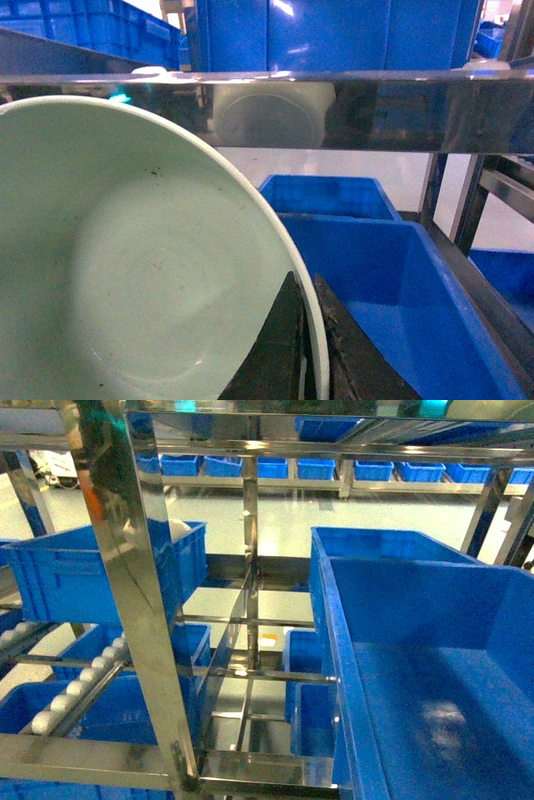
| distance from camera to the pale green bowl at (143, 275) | 11.9 centimeters |
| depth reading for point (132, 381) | 12.0 centimeters |
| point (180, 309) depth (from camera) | 11.7 centimeters |
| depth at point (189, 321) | 11.6 centimeters |
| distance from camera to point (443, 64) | 51.5 centimeters |
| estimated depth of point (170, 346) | 11.8 centimeters |
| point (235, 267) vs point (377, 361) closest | Point (377, 361) |
